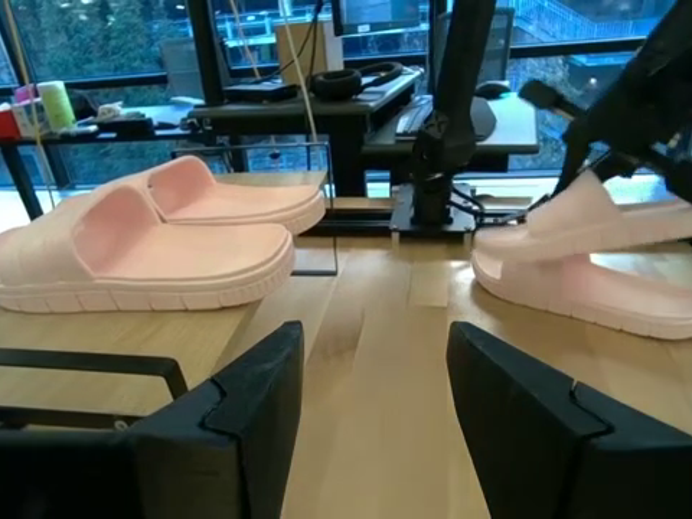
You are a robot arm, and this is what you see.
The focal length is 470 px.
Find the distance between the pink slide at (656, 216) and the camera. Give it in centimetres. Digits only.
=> 43.5
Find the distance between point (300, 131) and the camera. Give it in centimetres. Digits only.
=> 107.2
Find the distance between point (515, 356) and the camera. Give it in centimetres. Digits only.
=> 8.6
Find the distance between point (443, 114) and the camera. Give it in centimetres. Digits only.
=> 63.3
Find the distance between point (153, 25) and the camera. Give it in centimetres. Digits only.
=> 320.5
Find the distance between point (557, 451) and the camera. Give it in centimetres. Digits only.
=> 6.3
